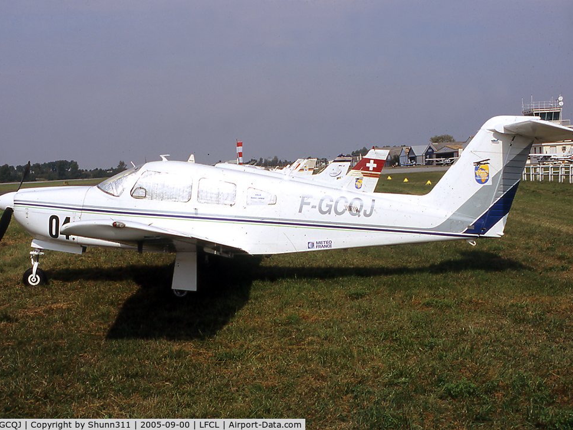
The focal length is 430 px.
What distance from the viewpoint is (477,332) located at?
5.39 meters

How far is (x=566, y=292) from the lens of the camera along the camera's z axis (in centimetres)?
666

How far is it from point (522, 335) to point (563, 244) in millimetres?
5995

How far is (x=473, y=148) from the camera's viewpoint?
24.4 feet

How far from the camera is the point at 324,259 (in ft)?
31.2

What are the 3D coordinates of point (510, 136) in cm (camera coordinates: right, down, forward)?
(373, -130, 718)

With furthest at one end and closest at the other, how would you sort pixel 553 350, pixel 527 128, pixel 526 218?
pixel 526 218 > pixel 527 128 > pixel 553 350

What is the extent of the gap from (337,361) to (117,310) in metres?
3.53

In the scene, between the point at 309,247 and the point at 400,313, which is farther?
the point at 309,247

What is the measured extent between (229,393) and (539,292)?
17.1 feet

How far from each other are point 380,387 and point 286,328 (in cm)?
169

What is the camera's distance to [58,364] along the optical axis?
471cm

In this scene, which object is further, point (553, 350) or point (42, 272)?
point (42, 272)

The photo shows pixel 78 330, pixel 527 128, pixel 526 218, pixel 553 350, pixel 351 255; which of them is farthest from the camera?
pixel 526 218

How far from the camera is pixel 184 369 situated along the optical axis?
15.3 ft

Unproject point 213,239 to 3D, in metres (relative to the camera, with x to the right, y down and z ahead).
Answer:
(-1.16, 0.39, 6.89)

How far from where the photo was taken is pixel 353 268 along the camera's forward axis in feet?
28.4

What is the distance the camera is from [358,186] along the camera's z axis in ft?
59.6

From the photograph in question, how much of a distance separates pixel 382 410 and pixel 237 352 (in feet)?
6.13

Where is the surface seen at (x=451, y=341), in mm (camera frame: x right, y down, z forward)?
(1961, 1509, 5139)

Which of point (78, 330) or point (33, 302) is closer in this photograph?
point (78, 330)

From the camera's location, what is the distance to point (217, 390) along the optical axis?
4.27 m

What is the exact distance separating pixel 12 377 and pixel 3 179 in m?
72.3
